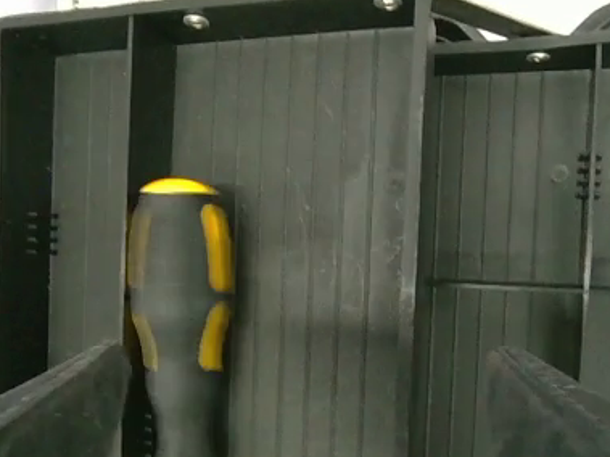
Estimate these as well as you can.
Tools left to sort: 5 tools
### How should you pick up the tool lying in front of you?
Grip it firmly around its handle.

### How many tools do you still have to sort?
5 tools

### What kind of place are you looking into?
I'm looking into a dark plastic organiser tray divided into compartments.

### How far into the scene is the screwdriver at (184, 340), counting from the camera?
Approximately 19.9cm.

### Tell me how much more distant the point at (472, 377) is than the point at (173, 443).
Approximately 3.9cm.

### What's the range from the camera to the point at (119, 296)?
Approximately 21.1cm.

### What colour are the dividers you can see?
The dividers are black.

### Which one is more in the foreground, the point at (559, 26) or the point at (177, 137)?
The point at (177, 137).

